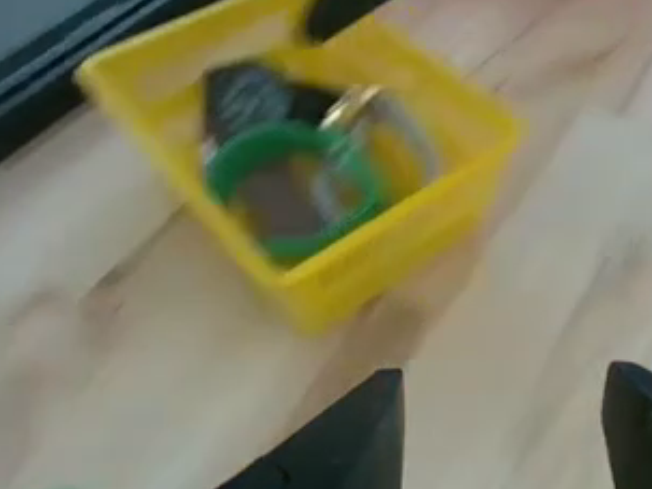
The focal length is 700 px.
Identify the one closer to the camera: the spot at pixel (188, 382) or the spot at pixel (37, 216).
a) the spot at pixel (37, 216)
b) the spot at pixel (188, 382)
b) the spot at pixel (188, 382)
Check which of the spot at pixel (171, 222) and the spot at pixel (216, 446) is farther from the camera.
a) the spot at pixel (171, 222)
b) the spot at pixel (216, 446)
a) the spot at pixel (171, 222)
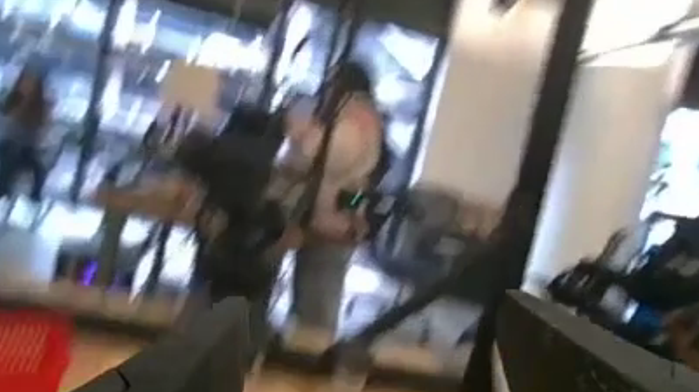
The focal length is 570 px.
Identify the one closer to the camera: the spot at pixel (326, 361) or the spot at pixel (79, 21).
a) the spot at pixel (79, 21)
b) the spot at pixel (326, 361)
b) the spot at pixel (326, 361)
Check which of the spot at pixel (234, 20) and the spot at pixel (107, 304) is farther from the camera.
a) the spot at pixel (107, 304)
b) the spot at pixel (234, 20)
b) the spot at pixel (234, 20)
